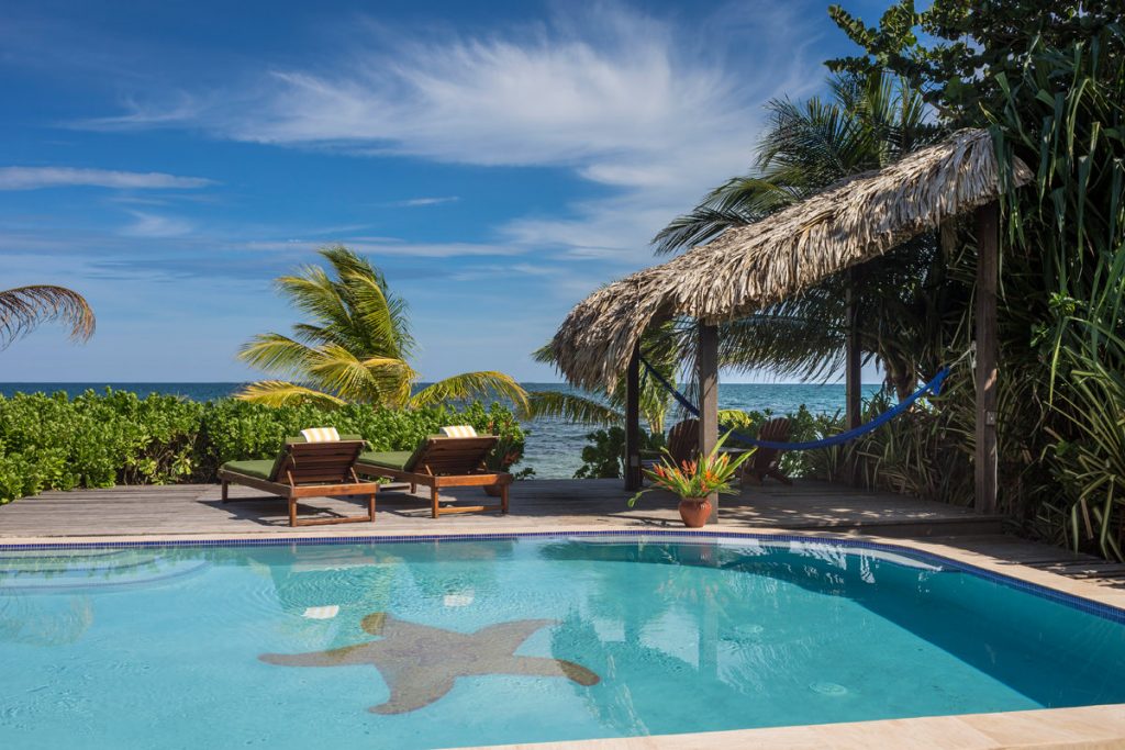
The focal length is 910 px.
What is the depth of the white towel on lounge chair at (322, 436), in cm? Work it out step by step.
Edge pixels: (301, 435), (338, 433)
Actual span ≈ 33.6 cm
Span in the image = √((338 − 301)² + (435 − 433)²) = 37 px
Distance from the camera = focal length × actual span ÷ span in the image = 910 × 33.6 ÷ 37 = 826.4 cm
